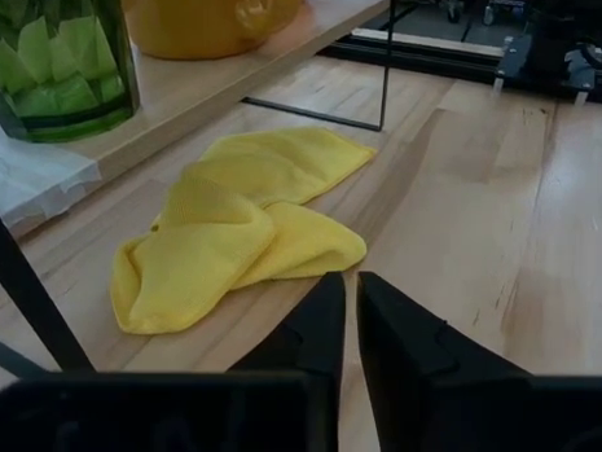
* **gripper aim correction toward the green tumbler:** left 4.7 inches, up 2.7 inches
* **the yellow cloth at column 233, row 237 distance from fingertips:** 7.5 inches
* **remaining stroke from the jaw tips to the green tumbler:** 3.1 inches
